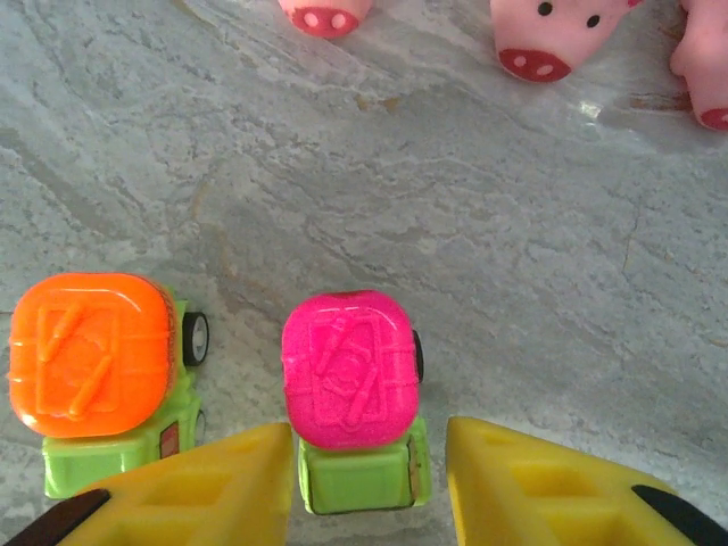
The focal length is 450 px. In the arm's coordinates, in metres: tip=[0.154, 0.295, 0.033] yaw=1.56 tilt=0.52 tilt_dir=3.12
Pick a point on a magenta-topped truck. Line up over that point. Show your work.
Magenta-topped truck: pixel (348, 381)
Where the gripper would land: (370, 441)
Offset right in the picture ≈ -0.003 m
Offset up in the picture ≈ 0.015 m
Picture right, in the arm's axes = (cos(yaw), sin(yaw)) = (cos(1.56), sin(1.56)) = (0.011, 1.000)
Picture up, in the arm's axes = (-sin(yaw), cos(yaw)) = (-1.000, 0.011)
Move = offset right × picture right + offset up × picture up = -0.003 × (0.011, 1.000) + 0.015 × (-1.000, 0.011) = (-0.015, -0.003) m
Target = tip + move = (0.154, 0.295) + (-0.015, -0.003) = (0.139, 0.292) m
Distance to move = √((-0.015)² + (-0.003)²) = 0.015 m
Lined up before the move (within 0.02 m)? 0.015 < 0.02, so yes
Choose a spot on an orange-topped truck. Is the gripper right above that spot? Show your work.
Orange-topped truck: pixel (91, 355)
Where the gripper would land: (370, 441)
Offset right in the picture ≈ -0.047 m
Offset up in the picture ≈ 0.020 m
Picture right, in the arm's axes = (cos(yaw), sin(yaw)) = (cos(1.56), sin(1.56)) = (0.011, 1.000)
Picture up, in the arm's axes = (-sin(yaw), cos(yaw)) = (-1.000, 0.011)
Move = offset right × picture right + offset up × picture up = -0.047 × (0.011, 1.000) + 0.020 × (-1.000, 0.011) = (-0.021, -0.047) m
Target = tip + move = (0.154, 0.295) + (-0.021, -0.047) = (0.133, 0.248) m
Distance to move = √((-0.021)² + (-0.047)²) = 0.051 m
Lined up (within 0.02 m)? 0.051 ≥ 0.02, so no
